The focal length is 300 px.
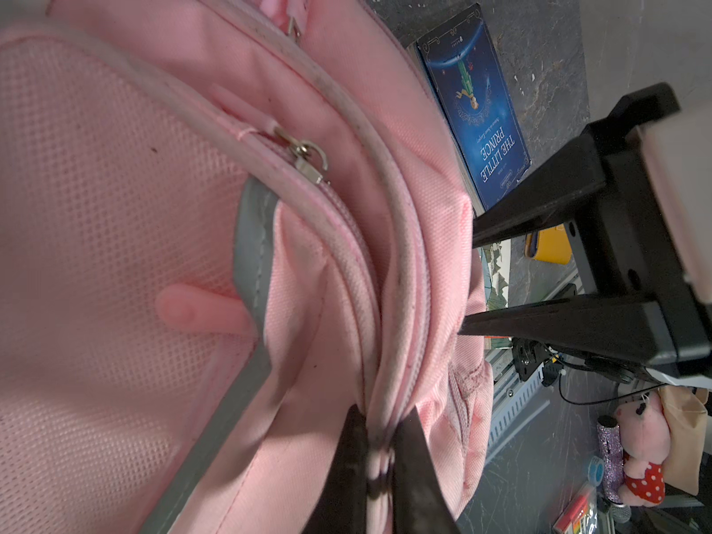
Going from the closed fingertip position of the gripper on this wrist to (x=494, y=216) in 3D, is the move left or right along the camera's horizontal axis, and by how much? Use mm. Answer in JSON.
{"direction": "right", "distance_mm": 53}

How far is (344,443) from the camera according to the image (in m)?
0.07

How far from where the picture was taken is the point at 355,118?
0.251ft

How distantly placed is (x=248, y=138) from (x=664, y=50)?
73.8 cm

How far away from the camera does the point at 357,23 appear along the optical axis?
0.10 metres

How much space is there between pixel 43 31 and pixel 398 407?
118 millimetres

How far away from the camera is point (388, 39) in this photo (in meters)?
0.10

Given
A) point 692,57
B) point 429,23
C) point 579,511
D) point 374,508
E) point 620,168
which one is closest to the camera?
point 374,508

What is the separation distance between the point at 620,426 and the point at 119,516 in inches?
32.63

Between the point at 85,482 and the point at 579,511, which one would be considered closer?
the point at 85,482

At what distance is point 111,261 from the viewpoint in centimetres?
8.3

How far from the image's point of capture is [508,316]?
4.83 inches

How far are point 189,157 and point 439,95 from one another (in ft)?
0.99

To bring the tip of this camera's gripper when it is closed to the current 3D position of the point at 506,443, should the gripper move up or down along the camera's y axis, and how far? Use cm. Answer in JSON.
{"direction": "down", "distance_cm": 20.4}

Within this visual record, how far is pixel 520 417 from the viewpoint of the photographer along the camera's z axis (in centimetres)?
46.3

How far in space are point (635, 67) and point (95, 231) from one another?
77.4 cm

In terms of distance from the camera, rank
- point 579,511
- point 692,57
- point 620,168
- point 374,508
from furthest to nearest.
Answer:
point 579,511
point 692,57
point 620,168
point 374,508

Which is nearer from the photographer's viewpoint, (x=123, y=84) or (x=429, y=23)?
(x=123, y=84)

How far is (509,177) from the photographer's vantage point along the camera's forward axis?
1.263 feet

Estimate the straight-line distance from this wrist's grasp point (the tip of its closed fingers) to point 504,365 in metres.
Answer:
0.41

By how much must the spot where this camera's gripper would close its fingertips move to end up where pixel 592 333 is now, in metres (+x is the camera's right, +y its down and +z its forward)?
(0.079, -0.024, 0.007)

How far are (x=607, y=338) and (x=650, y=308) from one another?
1.6 centimetres

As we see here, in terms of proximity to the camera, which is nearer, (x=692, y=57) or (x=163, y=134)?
(x=163, y=134)

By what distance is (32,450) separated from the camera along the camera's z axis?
3.98 inches

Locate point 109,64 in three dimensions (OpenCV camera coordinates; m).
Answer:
(-0.056, -0.044, 0.072)

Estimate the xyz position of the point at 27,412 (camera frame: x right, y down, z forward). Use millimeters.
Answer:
(-96, 40, 99)

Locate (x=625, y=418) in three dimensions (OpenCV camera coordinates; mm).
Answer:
(561, 295, 585)
